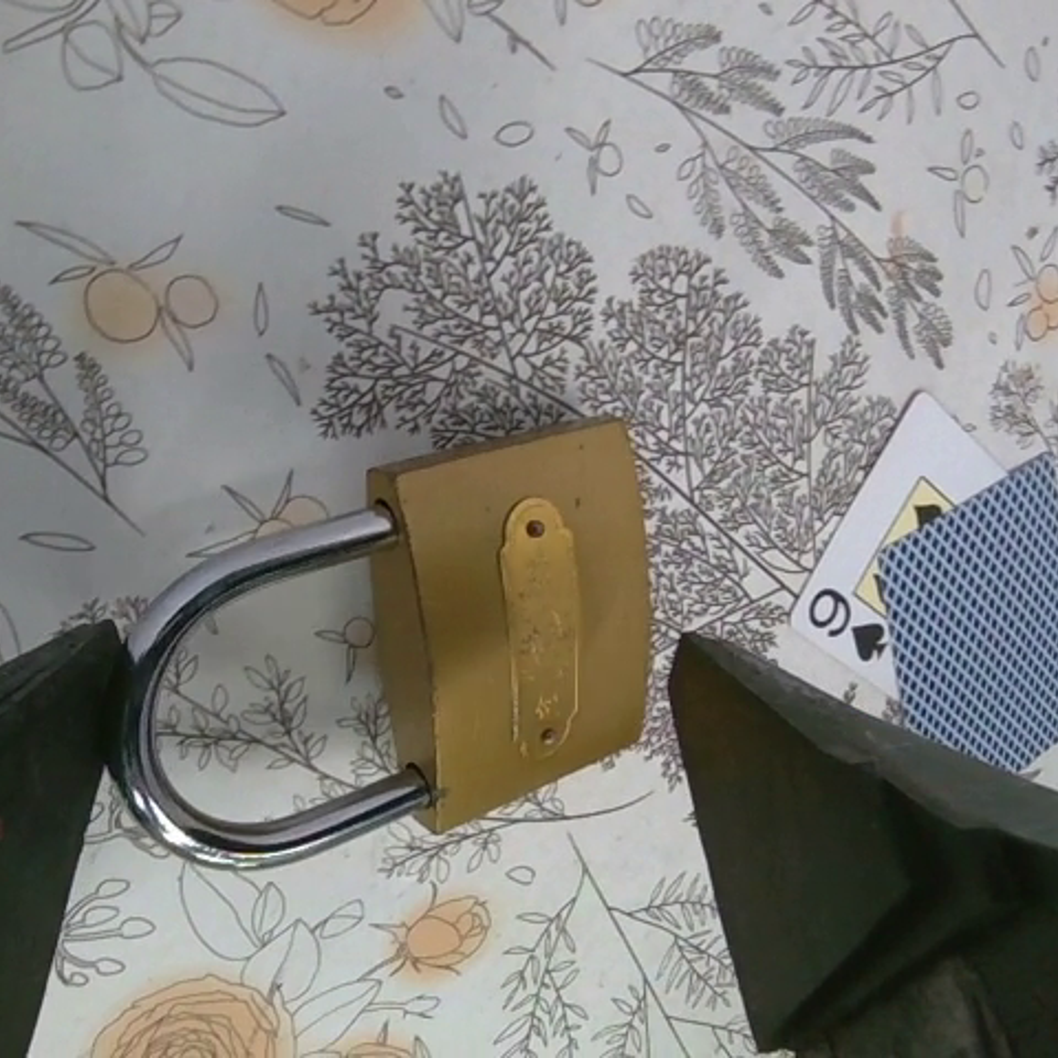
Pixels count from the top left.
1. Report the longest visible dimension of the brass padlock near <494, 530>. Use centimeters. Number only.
9.3
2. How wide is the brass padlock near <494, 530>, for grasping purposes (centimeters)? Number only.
5.6
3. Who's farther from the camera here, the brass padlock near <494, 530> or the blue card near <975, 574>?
blue card
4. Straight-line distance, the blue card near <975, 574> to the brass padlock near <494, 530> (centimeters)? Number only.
15.0
